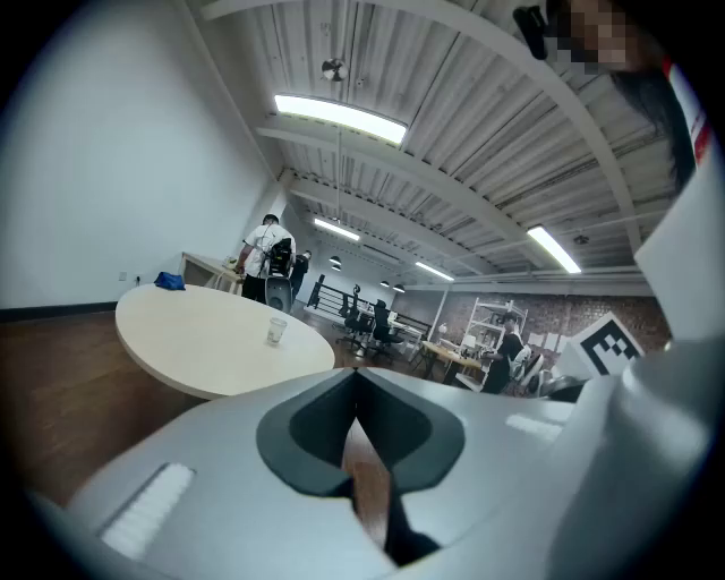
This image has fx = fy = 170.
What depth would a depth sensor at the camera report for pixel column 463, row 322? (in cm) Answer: 381
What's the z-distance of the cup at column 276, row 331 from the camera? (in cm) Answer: 59
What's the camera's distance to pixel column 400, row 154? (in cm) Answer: 161
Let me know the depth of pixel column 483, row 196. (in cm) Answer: 176
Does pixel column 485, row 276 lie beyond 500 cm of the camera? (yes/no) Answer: No
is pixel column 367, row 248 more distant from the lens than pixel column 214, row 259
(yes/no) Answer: Yes
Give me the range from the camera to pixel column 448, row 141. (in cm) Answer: 128
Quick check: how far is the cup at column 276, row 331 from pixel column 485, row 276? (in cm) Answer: 412
